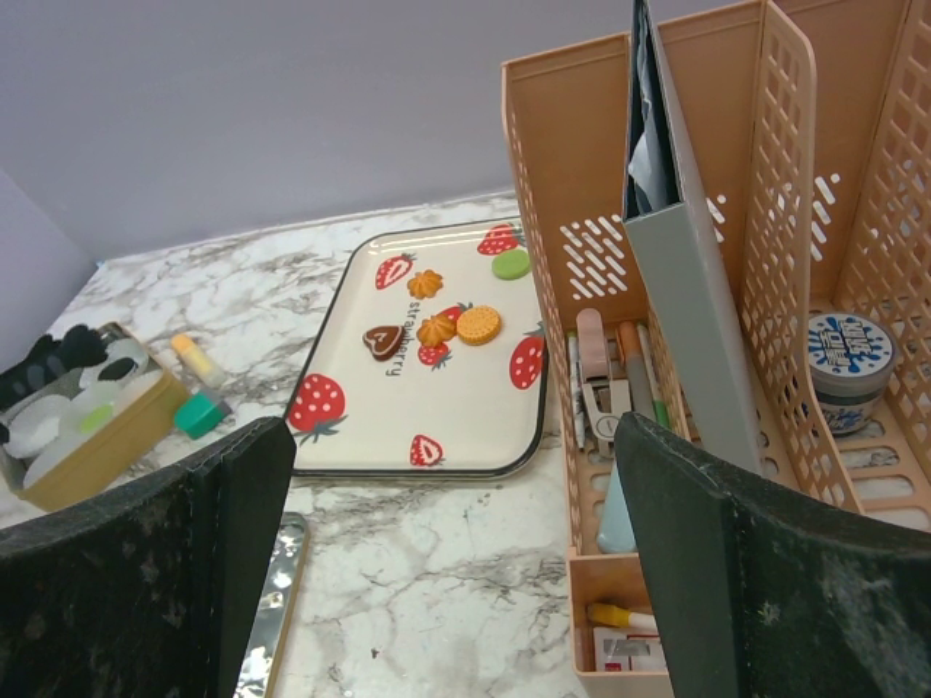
Can you work out the 3D position of the brown heart relative to the camera? Please use x right, y down, z forward and give the numbers in cm.
[-9.5, -1.3, 62.3]
